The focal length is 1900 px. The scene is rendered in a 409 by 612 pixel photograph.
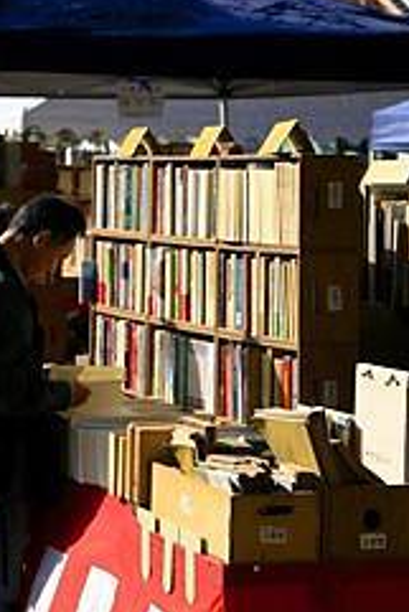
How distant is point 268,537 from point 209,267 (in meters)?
2.01

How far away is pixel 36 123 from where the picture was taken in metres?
16.0

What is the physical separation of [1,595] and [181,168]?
71.9 inches

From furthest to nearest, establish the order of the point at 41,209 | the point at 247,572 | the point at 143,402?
the point at 143,402, the point at 41,209, the point at 247,572

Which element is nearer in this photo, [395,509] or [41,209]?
[395,509]

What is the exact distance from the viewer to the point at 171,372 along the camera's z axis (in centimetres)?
703

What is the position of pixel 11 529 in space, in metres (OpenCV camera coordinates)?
(-0.60, 0.69, 5.92)

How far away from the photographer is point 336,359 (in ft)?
20.0

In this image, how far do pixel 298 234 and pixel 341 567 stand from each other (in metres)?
1.41

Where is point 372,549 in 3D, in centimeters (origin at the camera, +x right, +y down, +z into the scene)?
(43, 63, 492)

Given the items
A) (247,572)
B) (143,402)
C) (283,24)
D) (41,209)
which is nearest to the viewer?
(247,572)

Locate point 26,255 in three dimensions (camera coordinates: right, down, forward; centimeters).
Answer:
(-55, -16, 590)

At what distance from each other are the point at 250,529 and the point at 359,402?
29.3 inches

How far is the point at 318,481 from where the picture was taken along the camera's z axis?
16.3ft

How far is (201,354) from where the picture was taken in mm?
6786

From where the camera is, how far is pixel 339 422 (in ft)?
17.7

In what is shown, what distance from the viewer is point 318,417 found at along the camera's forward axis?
518 centimetres

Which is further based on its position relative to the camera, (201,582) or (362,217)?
(362,217)

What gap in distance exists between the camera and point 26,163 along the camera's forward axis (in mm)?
9758

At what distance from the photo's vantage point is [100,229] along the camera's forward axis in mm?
7680

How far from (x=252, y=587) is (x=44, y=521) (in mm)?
1423

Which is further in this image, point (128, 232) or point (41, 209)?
point (128, 232)

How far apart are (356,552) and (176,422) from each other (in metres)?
1.50
